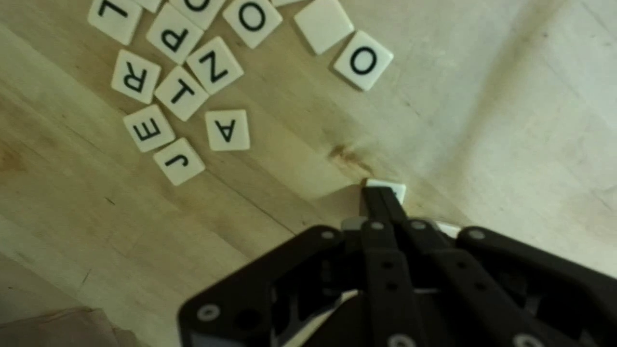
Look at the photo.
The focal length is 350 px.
camera range to the half-hidden tile seen at x=398, y=190 (cm)	17.2
est. distance the spot at x=554, y=178 to the half-hidden tile seen at x=398, y=190 (cm)	7.2
the spot at x=531, y=294 depth value (cm)	10.5
straight-line distance the spot at x=515, y=324 to the spot at x=531, y=294 (cm)	4.0
distance from the spot at x=230, y=103 to the spot at x=492, y=125 (cm)	12.0
depth of the spot at x=515, y=324 (cm)	7.3
